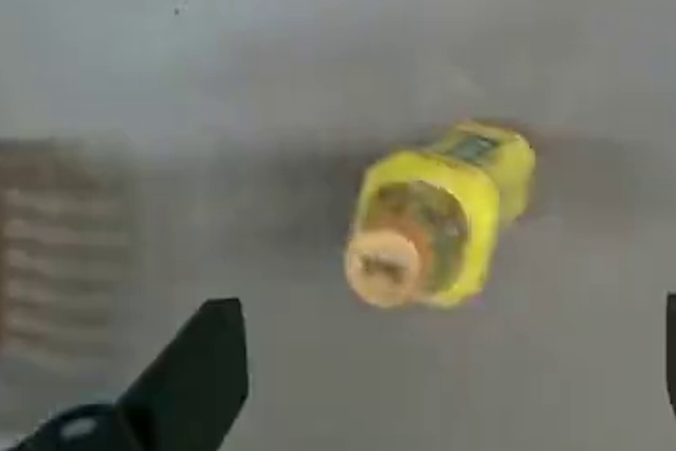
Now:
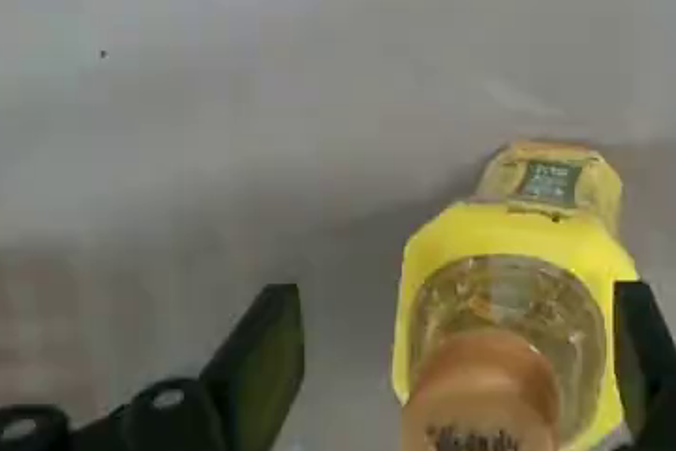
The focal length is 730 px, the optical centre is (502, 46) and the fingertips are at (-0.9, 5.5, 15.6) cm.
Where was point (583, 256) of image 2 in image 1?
[468, 192]
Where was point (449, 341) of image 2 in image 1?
[388, 221]
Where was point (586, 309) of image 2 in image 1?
[464, 219]
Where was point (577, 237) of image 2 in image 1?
[468, 181]
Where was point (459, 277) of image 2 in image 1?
[396, 190]
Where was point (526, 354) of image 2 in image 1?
[427, 233]
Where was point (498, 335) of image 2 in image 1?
[410, 222]
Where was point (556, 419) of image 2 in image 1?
[437, 267]
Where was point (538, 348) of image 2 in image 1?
[435, 232]
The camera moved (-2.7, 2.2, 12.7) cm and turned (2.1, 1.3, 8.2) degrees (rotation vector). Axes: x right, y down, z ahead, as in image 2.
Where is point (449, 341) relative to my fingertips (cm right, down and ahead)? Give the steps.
In image 1: (388, 221)
Lens distortion: small
With the camera's turn undone = (388, 221) rotated by (-2.1, -1.3, -8.2) degrees = (398, 266)
Parallax in y = 266 - 341 = -75 px
Pixels from centre = 266 - 46 = 220 px
Depth = (focal length × move down - pixels from centre × move ahead) / parallax = (730 × 2.2 - 220 × 12.7) / (-75) = (1606 - 2794) / (-75) = -1188 / (-75) = 15.8 cm
Right of the camera = (x - centre x) × depth / focal length = (449 - 502) × 15.8 / 730 = -1.1 cm
Down from the camera = (y - centre y) × depth / focal length = (341 - 46) × 15.8 / 730 = 6.4 cm
Offset = (right, down, depth) - fingertips = (-1.1, 6.4, 15.8) - (-0.9, 5.5, 15.6) = (-0.2, 0.9, 0.2) cm
Between the fingers? yes
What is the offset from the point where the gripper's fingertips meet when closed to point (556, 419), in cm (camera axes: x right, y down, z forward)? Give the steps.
In image 1: (437, 267)
Lens distortion: small
With the camera's turn undone = (437, 267) rotated by (-2.1, -1.3, -8.2) degrees = (454, 305)
Parallax in y = 305 - 419 = -114 px
Pixels from centre = 305 - 46 = 259 px
Depth = (focal length × move down - pixels from centre × move ahead) / parallax = (730 × 2.2 - 259 × 12.7) / (-114) = (1606 - 3289.3) / (-114) = -1683.3 / (-114) = 14.8 cm
Right of the camera = (x - centre x) × depth / focal length = (556 - 502) × 14.8 / 730 = 1.1 cm
Down from the camera = (y - centre y) × depth / focal length = (419 - 46) × 14.8 / 730 = 7.6 cm
Offset = (right, down, depth) - fingertips = (1.1, 7.6, 14.8) - (-0.9, 5.5, 15.6) = (2.0, 2.1, -0.8) cm
Between the fingers? no
